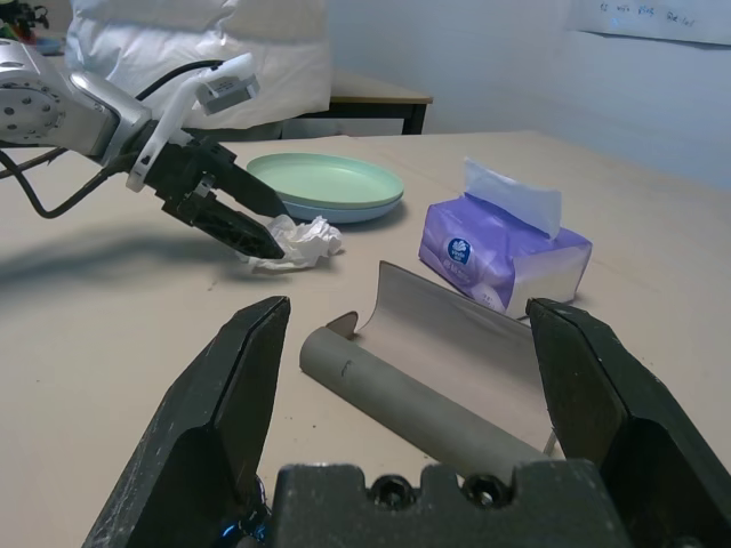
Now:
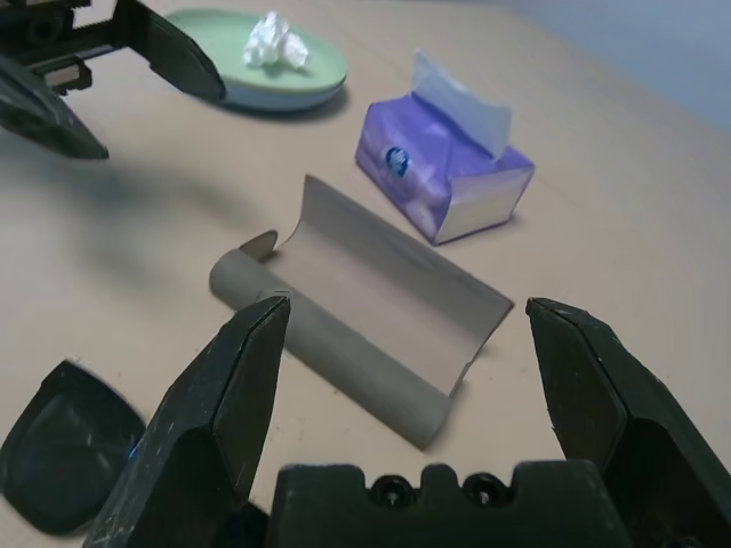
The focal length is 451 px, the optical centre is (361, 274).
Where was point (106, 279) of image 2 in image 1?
hidden
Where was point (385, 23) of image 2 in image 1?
[430, 152]
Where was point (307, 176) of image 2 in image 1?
[381, 262]
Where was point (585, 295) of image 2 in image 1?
[671, 364]
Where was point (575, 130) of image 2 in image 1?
[625, 220]
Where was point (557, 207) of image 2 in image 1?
[623, 286]
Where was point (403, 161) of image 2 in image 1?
[465, 249]
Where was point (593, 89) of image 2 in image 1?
[635, 186]
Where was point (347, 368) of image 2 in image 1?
[437, 429]
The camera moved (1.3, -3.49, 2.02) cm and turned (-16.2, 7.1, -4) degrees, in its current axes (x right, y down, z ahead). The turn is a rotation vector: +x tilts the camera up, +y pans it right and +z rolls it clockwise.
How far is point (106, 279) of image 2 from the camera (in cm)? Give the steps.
Match in image 1: hidden, so can't triangulate
Estimated depth ≈ 25.2 cm
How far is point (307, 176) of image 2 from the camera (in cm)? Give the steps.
Match in image 1: (381, 262)
Lens distortion: small
Corrected for the turn = (381, 262) rotated by (16.2, -7.1, 4) degrees = (330, 129)
Disparity in y = 129 - 176 = -47 px
Pixels from centre = 129 - 274 = -145 px
Depth = (focal length · move down - pixels from centre · move ahead) / disparity = (451 · (-3.49) - (-145) · 2.02) / (-47) = (-1573.99 - (-292.9)) / (-47) = -1281.09 / (-47) = 27.3 cm
